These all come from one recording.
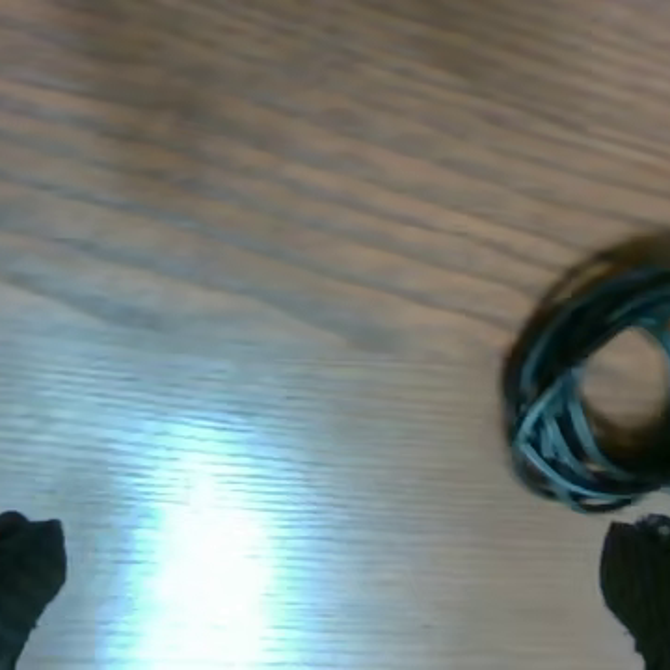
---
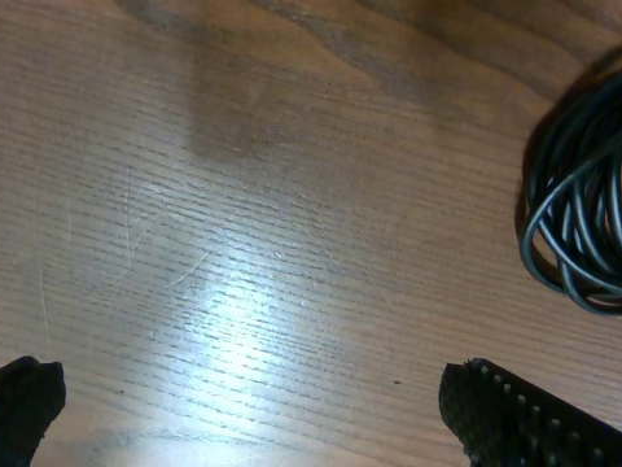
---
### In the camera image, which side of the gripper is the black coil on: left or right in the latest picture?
right

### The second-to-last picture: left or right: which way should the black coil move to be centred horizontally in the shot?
left

